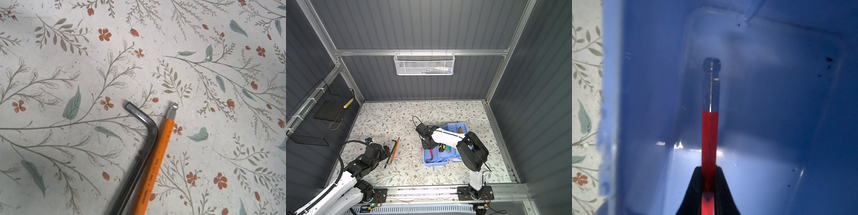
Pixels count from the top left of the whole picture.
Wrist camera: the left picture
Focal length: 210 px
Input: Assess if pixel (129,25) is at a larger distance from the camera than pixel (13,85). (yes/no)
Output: yes
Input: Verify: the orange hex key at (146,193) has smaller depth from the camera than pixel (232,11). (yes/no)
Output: yes
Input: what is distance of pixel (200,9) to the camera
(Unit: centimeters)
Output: 33.2
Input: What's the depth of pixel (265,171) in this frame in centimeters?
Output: 28.3
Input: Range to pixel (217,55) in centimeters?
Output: 31.4
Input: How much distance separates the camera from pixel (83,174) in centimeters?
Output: 17.9
